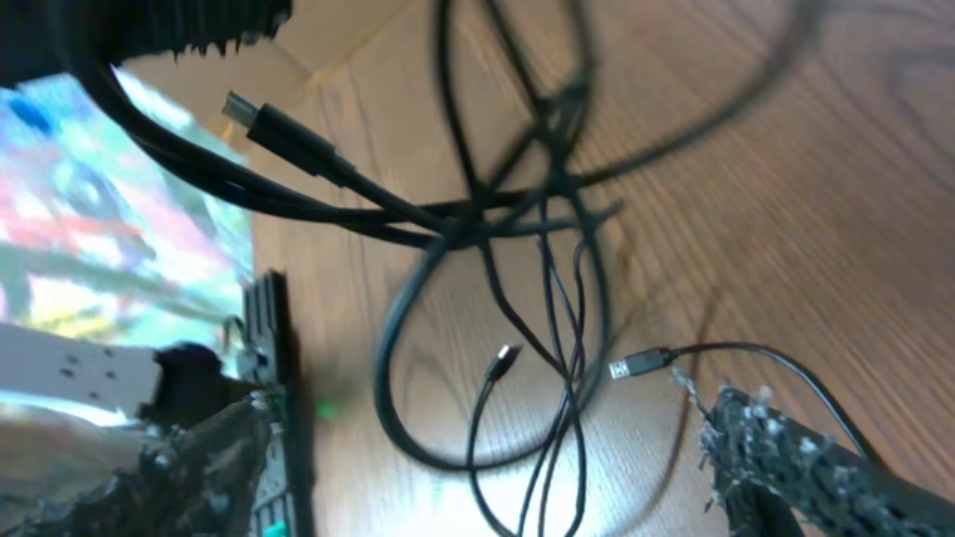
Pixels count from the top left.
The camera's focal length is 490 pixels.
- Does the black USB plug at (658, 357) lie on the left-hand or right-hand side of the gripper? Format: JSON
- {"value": "right"}
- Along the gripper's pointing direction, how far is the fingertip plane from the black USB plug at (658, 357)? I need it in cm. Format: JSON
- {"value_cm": 22.8}
